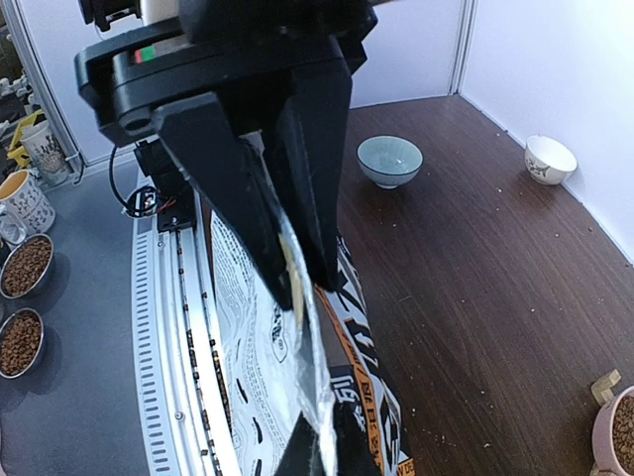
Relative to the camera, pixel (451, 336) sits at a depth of 39.7 cm.
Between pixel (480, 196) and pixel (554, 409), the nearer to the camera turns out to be pixel (554, 409).
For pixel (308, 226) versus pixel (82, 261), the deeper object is pixel (82, 261).
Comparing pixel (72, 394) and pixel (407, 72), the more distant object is pixel (407, 72).
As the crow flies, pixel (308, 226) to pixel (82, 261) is 55.3 cm.
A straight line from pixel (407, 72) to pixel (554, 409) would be 80.9 cm long.
